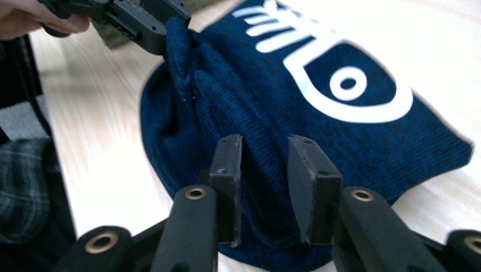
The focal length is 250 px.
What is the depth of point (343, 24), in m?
0.276
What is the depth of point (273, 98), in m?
0.139
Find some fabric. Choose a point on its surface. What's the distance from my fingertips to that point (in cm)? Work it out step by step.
Where the fingertips would meet: at (259, 150), depth ~ 11.2 cm
Fabric: at (24, 190), depth ~ 25.8 cm
Ahead = object depth - fingertip depth = 25.8 - 11.2 = 14.6 cm
Right of the fingertips ~ -23.6 cm
Down from the fingertips ~ 5.2 cm
Straight-line distance = sqrt(ahead**2 + right**2 + down**2) = sqrt(14.6**2 + (-23.6)**2 + 5.2**2) = 28.2 cm
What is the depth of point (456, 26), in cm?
24.6
